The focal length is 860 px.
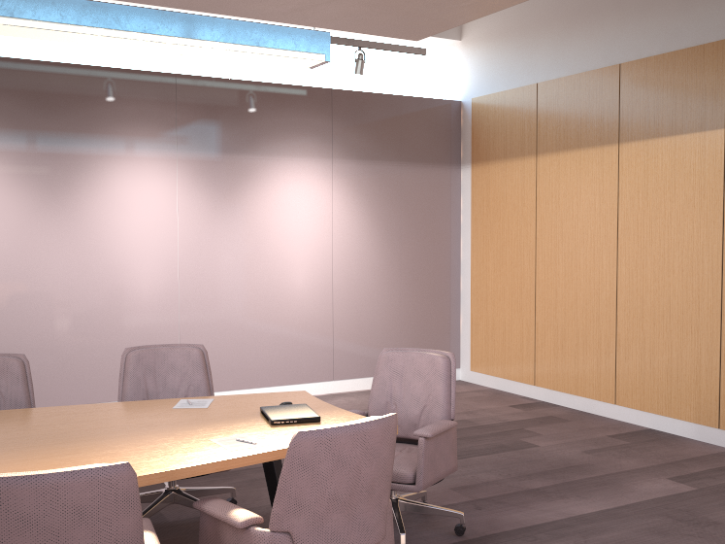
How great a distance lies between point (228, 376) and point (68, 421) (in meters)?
4.21

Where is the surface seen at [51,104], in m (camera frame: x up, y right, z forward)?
(1.40, -2.60, 7.36)

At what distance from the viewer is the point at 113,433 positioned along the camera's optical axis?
3.72 meters

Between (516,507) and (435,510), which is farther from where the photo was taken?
(516,507)

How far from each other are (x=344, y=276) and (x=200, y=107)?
2.15 meters

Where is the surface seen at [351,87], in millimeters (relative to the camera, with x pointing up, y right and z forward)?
(1922, -108, 9039)

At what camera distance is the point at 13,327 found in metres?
7.28

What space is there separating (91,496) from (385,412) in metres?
2.53

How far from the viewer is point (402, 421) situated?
476cm

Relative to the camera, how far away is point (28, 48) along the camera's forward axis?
7564 millimetres

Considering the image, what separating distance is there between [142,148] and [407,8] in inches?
121

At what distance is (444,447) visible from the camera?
4.45m

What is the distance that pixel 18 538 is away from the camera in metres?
2.38

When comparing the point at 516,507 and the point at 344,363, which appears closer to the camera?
the point at 516,507

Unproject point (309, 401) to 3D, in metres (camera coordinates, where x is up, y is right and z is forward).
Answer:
(-0.66, -0.27, 4.38)

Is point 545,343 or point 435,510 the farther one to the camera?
point 545,343

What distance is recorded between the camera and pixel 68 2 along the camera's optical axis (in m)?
3.48

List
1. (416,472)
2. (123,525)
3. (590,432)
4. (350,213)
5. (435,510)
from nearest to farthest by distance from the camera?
(123,525) < (416,472) < (435,510) < (590,432) < (350,213)

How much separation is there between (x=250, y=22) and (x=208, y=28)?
0.20 metres

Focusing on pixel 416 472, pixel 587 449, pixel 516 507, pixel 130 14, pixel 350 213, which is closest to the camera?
pixel 130 14

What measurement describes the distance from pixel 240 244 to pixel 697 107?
4199 mm

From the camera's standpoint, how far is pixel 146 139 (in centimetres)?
774

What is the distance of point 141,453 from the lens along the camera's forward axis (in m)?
3.38
